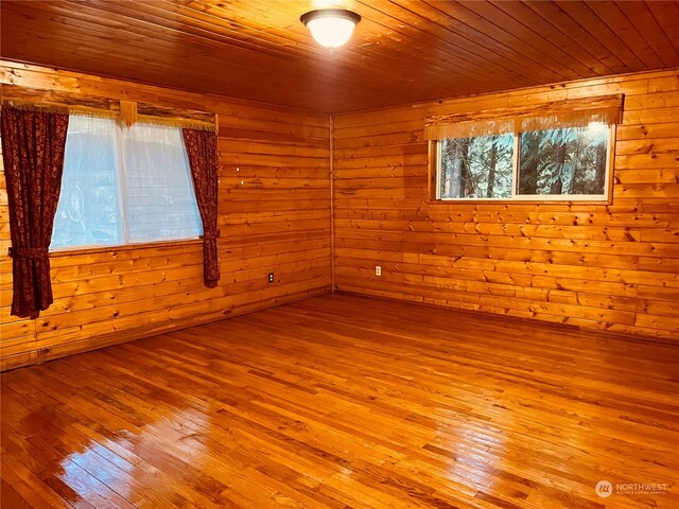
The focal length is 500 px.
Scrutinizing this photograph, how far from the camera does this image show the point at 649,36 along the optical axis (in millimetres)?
3115

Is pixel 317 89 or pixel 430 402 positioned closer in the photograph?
pixel 430 402

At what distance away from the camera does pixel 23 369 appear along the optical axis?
370 centimetres

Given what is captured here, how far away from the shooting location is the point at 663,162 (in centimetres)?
410

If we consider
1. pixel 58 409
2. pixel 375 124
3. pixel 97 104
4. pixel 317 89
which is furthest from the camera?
pixel 375 124

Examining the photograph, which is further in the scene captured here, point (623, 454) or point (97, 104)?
point (97, 104)

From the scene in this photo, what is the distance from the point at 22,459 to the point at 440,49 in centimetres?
339

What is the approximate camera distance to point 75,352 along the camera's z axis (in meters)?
4.04

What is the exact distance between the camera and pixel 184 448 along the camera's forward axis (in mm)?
2551

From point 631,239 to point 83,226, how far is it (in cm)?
459

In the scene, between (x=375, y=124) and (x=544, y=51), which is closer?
(x=544, y=51)

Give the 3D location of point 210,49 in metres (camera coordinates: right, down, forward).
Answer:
(-0.86, -1.37, 3.33)

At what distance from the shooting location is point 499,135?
5.03 m

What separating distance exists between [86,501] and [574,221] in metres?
4.26

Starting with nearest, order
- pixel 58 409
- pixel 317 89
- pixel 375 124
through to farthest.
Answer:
pixel 58 409, pixel 317 89, pixel 375 124

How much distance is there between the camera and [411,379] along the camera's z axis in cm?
345

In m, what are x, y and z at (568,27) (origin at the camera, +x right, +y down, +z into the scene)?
(1.33, -1.33, 2.90)

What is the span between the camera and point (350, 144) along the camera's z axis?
20.0 ft

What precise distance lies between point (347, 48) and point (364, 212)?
289 centimetres

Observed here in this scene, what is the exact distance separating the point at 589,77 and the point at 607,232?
4.42 ft

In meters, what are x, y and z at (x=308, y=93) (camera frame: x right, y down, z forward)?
(-0.31, -1.58, 4.89)

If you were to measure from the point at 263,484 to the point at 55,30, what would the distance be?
2.76m

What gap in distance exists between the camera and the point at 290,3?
254 centimetres
